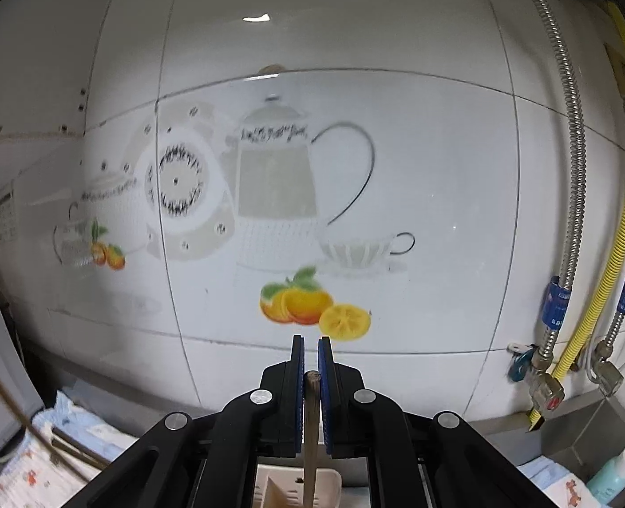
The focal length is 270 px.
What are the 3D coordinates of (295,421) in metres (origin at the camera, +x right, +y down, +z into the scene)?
(-0.005, 0.047, 0.067)

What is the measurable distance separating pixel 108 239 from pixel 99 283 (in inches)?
2.65

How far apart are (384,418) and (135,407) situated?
1.250 ft

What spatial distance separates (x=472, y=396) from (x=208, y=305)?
306 mm

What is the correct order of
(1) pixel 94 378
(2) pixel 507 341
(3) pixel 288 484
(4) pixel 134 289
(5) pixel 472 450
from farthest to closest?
(1) pixel 94 378 > (4) pixel 134 289 > (2) pixel 507 341 > (3) pixel 288 484 > (5) pixel 472 450

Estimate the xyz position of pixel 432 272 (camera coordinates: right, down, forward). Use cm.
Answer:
(10.1, 1.4, 21.5)

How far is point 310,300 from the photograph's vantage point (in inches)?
9.24

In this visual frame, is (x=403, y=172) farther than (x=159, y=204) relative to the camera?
No

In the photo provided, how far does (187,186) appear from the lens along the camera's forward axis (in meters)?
0.22

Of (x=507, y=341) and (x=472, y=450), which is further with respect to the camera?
(x=507, y=341)

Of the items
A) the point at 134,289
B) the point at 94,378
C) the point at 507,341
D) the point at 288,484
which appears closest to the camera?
the point at 288,484

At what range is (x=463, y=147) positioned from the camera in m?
0.19

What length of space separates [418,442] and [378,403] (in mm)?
18

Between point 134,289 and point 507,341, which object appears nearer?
point 507,341

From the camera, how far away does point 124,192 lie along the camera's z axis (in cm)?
23.1

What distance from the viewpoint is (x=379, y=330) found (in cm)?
23.4

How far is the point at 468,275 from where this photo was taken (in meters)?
0.21

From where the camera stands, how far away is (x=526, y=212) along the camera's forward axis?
0.19 metres

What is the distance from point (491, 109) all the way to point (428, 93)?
59 mm

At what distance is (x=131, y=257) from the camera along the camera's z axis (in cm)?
24.9

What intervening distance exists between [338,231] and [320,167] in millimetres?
53

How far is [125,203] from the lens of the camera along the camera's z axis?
234 millimetres

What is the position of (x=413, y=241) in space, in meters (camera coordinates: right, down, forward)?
(0.082, -0.011, 0.211)
